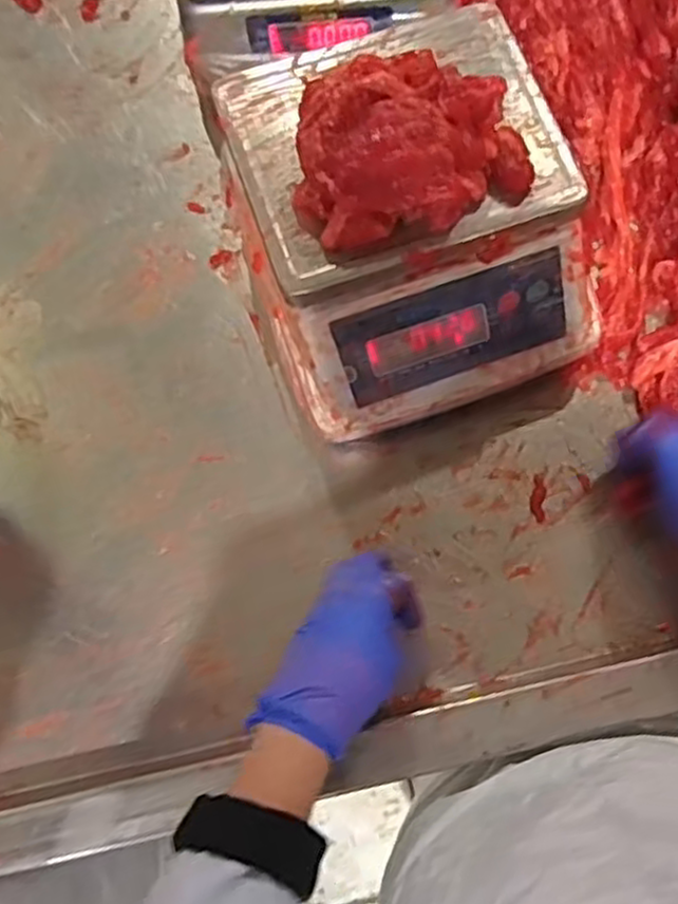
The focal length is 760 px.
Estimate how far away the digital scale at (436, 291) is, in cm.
55.0
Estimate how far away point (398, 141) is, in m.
0.445
